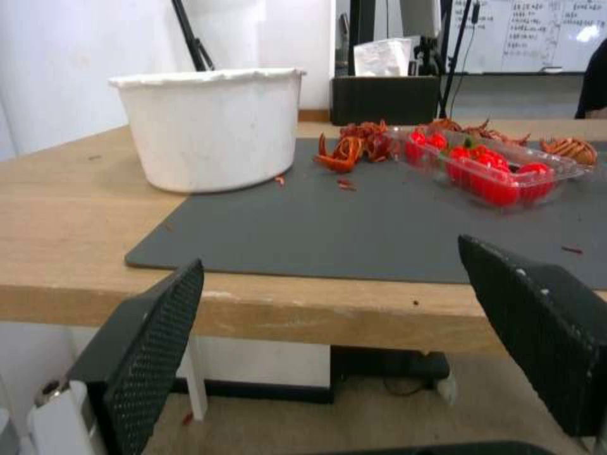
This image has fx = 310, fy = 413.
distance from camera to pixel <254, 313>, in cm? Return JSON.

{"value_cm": 18.4}

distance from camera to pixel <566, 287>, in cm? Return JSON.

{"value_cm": 7.8}

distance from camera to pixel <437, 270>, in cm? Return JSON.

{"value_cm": 20.1}

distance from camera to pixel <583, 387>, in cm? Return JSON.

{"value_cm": 6.7}

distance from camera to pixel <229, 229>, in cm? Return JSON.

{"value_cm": 25.8}

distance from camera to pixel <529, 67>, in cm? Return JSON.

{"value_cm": 231.8}

